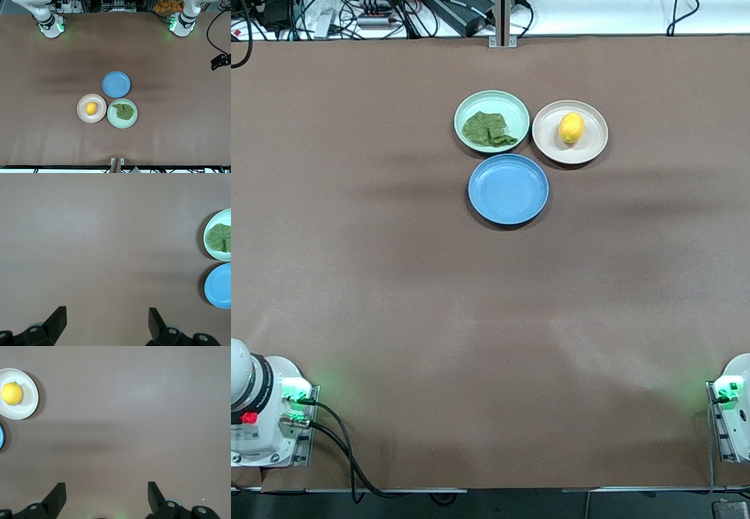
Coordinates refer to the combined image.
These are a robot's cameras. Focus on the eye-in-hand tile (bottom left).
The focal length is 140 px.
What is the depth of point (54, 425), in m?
0.601
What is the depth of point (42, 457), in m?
0.630
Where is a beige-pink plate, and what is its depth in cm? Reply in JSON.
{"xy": [29, 399], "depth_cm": 57.4}
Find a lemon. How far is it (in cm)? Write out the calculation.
Pixel: (11, 393)
Endpoints: (2, 398), (21, 389)
Apparent size = √((21 − 2)² + (398 − 389)²) = 21 px
True size ≈ 7.6 cm
Depth = focal length × true size ÷ apparent size = 140 × 7.6 ÷ 21 = 50.7 cm
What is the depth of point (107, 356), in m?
0.540
